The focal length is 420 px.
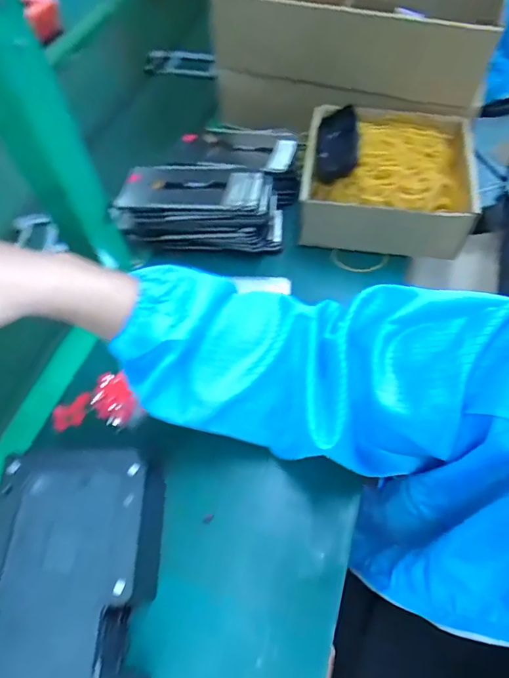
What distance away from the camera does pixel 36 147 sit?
12.91 inches

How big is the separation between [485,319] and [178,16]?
41.34 inches

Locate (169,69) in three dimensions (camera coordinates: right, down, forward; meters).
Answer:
(-0.162, -0.515, 0.811)

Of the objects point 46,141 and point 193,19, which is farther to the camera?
point 193,19

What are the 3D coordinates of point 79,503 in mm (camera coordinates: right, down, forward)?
(-133, 125, 322)

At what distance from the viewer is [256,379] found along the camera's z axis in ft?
1.05

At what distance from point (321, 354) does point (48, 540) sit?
0.24 m

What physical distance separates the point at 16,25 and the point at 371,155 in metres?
0.36

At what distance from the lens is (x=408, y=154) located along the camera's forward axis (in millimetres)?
504

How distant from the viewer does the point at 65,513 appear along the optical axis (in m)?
0.32

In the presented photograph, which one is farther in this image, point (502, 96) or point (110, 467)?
point (502, 96)

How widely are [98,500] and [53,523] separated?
0.03 m

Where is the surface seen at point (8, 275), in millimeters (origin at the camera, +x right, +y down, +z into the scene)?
(-157, -41, 271)

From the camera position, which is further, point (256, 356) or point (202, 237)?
point (202, 237)

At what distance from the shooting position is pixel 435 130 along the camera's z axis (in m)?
0.53

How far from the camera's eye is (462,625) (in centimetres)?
26.0

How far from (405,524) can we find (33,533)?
1.032 feet

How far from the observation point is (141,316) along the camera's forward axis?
0.959ft

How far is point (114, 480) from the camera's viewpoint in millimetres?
332

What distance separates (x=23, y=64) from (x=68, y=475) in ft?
0.97

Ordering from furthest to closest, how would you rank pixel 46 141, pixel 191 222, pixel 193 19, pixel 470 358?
pixel 193 19 > pixel 191 222 > pixel 46 141 > pixel 470 358

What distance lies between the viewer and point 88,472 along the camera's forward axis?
33.4 cm

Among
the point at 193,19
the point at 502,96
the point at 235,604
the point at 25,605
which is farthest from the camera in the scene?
the point at 502,96
